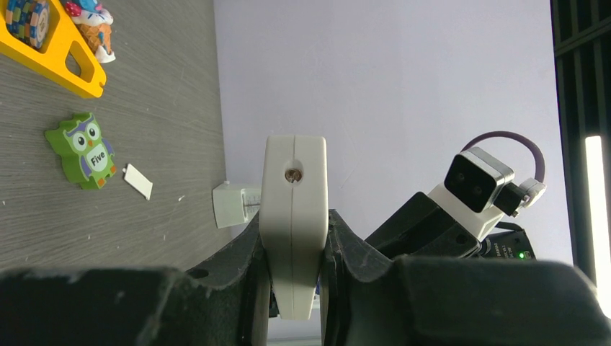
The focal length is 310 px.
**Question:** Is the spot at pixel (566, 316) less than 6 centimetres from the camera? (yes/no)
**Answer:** yes

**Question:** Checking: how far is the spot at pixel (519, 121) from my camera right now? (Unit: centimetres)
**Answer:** 85 centimetres

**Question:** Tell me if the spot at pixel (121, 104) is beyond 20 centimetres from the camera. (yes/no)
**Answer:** yes

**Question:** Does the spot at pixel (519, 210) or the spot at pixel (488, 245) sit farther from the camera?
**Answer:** the spot at pixel (488, 245)

